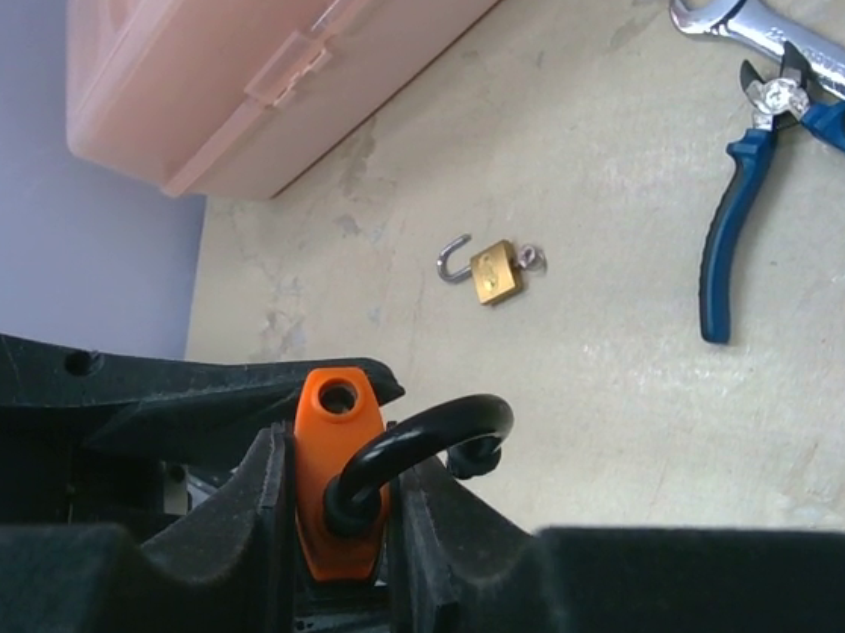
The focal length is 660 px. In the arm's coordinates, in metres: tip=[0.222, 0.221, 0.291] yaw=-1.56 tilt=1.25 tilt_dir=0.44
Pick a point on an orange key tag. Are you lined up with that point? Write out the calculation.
Orange key tag: at (336, 418)
Where the gripper would land if lowered vertically: (791, 443)
Offset right in the image ≈ 0.013 m, ignoring height (the point only appears left of the landing spot because of the viewpoint)
Offset up in the image ≈ 0.000 m
Image right, in the arm's axes = (cos(yaw), sin(yaw)) = (cos(-1.56), sin(-1.56)) = (0.011, -1.000)
Image up, in the arm's axes = (-sin(yaw), cos(yaw)) = (1.000, 0.011)
Move = offset right × image right + offset up × image up = 0.013 × (0.011, -1.000) + 0.000 × (1.000, 0.011) = (0.000, -0.013) m
Target = tip + move = (0.222, 0.221) + (0.000, -0.013) = (0.222, 0.208) m
Length of the move = √(0.000² + (-0.013)²) = 0.013 m
Lined up (within 0.02 m)? 0.013 < 0.02, so yes
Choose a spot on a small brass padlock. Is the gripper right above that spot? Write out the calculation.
Small brass padlock: at (497, 267)
Where the gripper would land if lowered vertically: (791, 443)
Offset right in the image ≈ -0.157 m
Offset up in the image ≈ 0.123 m
Image right, in the arm's axes = (cos(yaw), sin(yaw)) = (cos(-1.56), sin(-1.56)) = (0.011, -1.000)
Image up, in the arm's axes = (-sin(yaw), cos(yaw)) = (1.000, 0.011)
Move = offset right × image right + offset up × image up = -0.157 × (0.011, -1.000) + 0.123 × (1.000, 0.011) = (0.121, 0.158) m
Target = tip + move = (0.222, 0.221) + (0.121, 0.158) = (0.343, 0.379) m
Length of the move = √(0.121² + 0.158²) = 0.199 m
Lined up (within 0.02 m)? 0.199 ≥ 0.02, so no
